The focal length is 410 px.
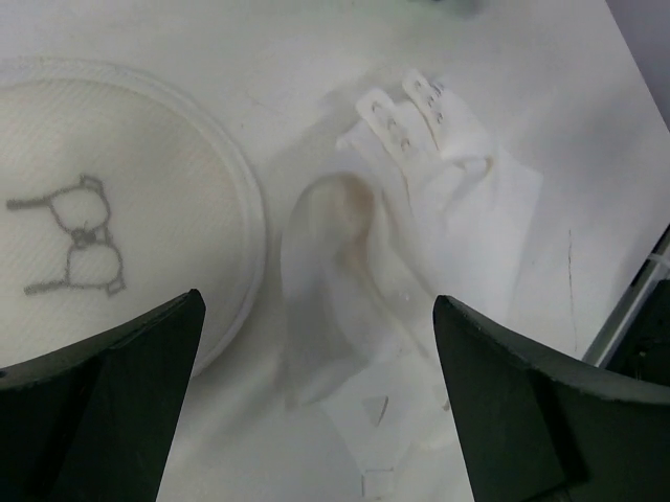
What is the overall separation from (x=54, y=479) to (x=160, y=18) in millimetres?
217

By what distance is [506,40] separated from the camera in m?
0.330

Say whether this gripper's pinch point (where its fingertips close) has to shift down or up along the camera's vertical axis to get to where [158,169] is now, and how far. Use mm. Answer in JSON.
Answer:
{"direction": "up", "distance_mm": 59}

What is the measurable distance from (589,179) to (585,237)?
0.055 m

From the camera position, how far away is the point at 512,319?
29.9cm

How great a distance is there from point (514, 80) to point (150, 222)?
0.297 metres

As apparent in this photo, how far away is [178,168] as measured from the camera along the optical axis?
20.5 cm

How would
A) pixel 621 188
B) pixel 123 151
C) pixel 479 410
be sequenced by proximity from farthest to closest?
1. pixel 621 188
2. pixel 123 151
3. pixel 479 410

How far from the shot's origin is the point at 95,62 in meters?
0.194

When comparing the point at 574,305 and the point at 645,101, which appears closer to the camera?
the point at 574,305

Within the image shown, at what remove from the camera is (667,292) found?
1.231 feet

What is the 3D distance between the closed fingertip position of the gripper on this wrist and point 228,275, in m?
0.078

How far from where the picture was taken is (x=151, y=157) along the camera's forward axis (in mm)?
200

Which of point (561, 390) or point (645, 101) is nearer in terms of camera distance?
point (561, 390)

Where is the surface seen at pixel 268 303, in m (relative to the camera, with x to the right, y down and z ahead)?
(-0.035, 0.027, 0.220)

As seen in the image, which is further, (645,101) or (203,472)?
(645,101)

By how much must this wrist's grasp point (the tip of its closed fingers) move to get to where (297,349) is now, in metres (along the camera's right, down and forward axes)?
(-0.014, 0.035, 0.075)

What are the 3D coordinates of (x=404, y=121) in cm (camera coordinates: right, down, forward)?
(3.5, -6.5, 20.2)

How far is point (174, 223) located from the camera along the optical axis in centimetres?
20.2

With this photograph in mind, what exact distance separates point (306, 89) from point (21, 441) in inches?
8.78

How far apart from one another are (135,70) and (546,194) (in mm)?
304

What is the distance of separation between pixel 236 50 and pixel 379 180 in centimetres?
11.3

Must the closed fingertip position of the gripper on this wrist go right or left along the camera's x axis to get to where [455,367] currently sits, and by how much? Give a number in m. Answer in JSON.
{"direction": "right", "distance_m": 0.043}

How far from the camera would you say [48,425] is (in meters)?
0.070

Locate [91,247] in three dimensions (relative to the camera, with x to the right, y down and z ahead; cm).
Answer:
(-11.0, -0.3, 18.5)

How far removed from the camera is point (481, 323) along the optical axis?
0.368 feet

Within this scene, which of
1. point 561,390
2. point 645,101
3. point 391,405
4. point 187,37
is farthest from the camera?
point 645,101
